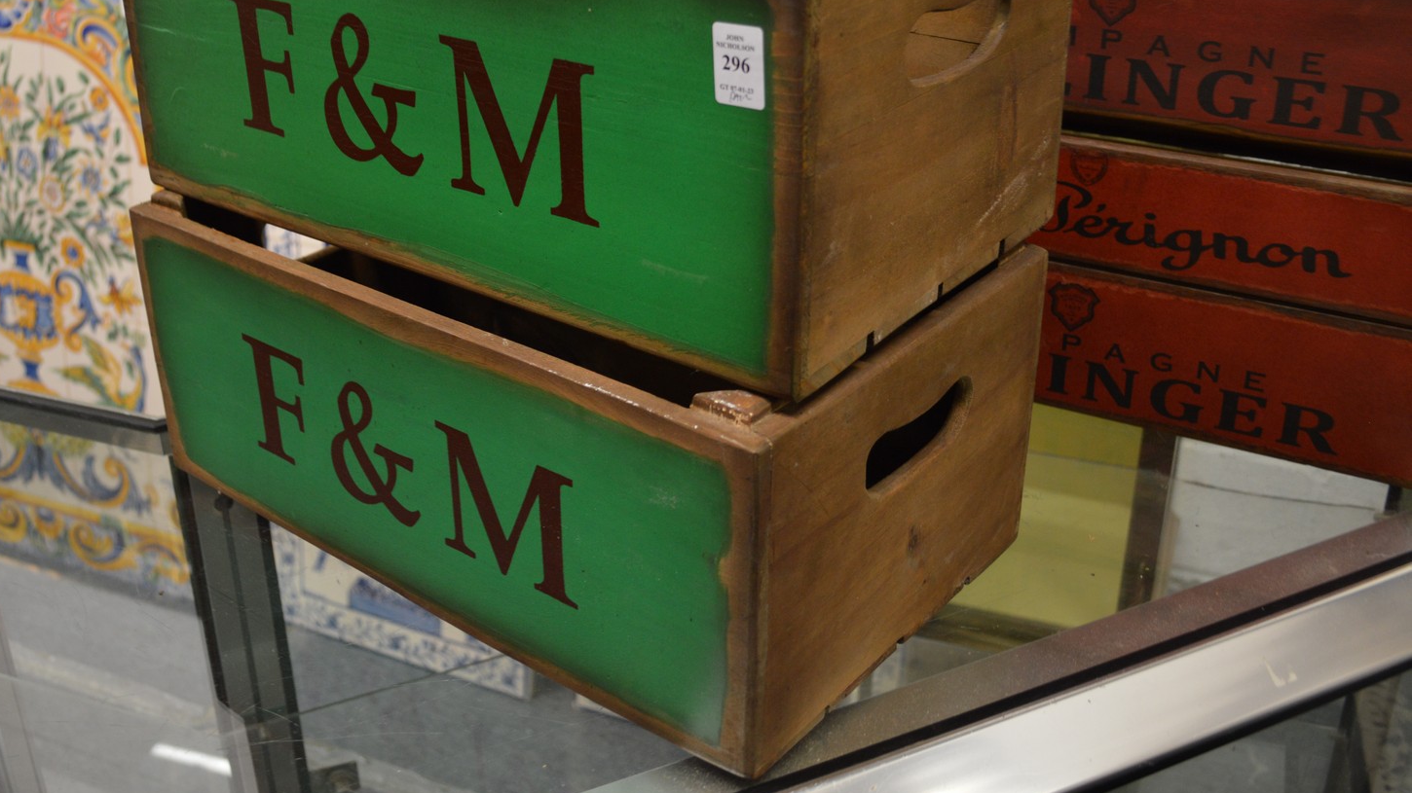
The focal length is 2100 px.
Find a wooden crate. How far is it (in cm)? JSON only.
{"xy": [613, 70], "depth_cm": 109.9}
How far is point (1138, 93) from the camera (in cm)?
148.0
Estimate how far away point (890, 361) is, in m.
1.16
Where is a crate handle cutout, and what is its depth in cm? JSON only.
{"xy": [916, 434], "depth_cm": 136.7}
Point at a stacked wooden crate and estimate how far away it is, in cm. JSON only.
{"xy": [606, 232], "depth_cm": 113.5}
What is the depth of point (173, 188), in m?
1.38
